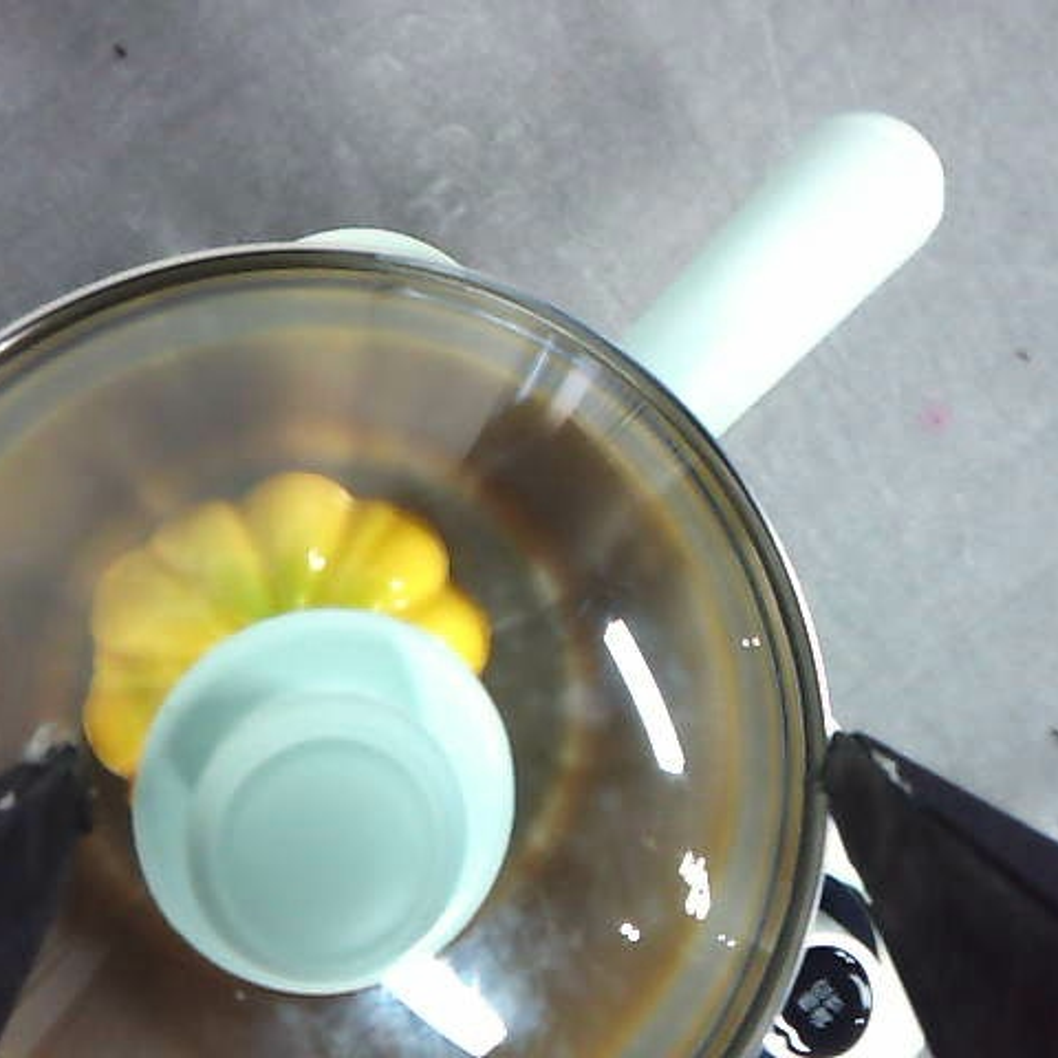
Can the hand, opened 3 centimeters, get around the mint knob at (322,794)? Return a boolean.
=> false
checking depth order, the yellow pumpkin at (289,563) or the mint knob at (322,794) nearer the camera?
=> mint knob
